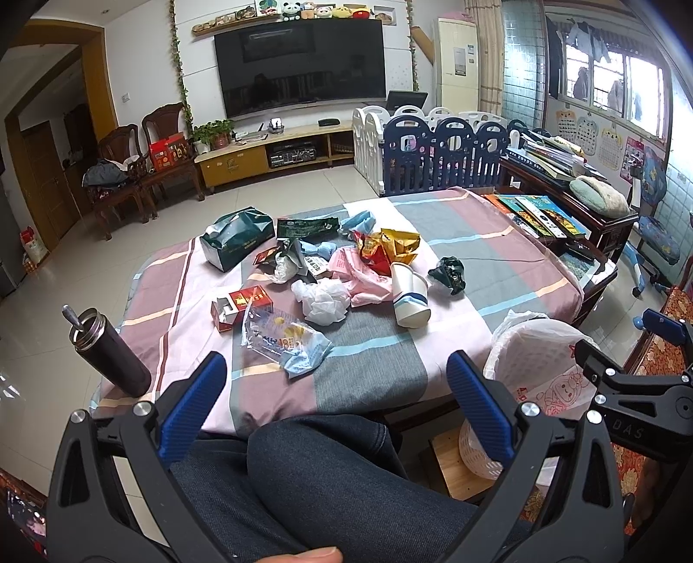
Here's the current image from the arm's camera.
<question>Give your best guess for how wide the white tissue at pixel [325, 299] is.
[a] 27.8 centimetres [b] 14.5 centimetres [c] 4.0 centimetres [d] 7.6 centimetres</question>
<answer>d</answer>
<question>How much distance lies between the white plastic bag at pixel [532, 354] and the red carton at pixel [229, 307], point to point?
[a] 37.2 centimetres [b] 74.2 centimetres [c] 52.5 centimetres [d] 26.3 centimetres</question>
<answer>c</answer>
